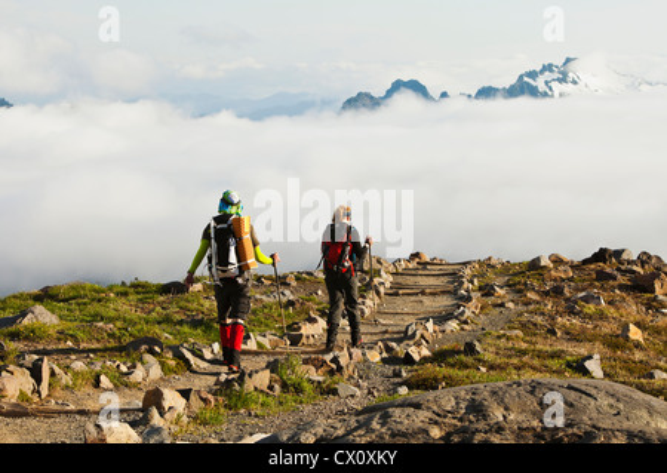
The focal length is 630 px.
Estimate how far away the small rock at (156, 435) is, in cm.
727.3
